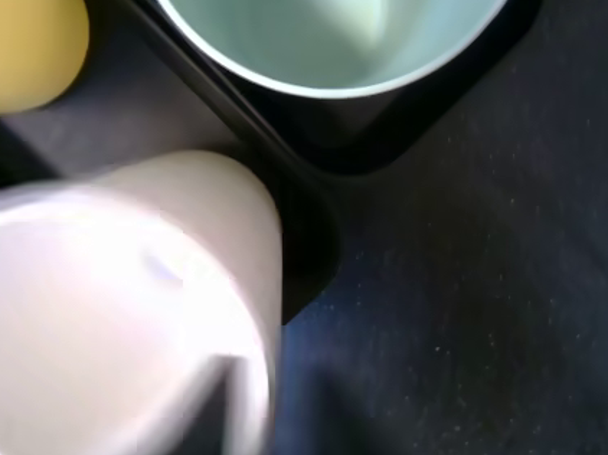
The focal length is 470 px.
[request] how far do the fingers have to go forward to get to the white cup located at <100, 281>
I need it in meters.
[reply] 0.035 m
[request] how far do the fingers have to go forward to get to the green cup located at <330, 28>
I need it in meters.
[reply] 0.097 m
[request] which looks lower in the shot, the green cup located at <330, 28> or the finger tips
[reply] the finger tips
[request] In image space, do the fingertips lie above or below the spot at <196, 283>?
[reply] below
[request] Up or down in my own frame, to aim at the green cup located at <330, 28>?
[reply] up
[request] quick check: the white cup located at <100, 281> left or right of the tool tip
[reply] left
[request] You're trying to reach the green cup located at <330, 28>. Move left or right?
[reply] right
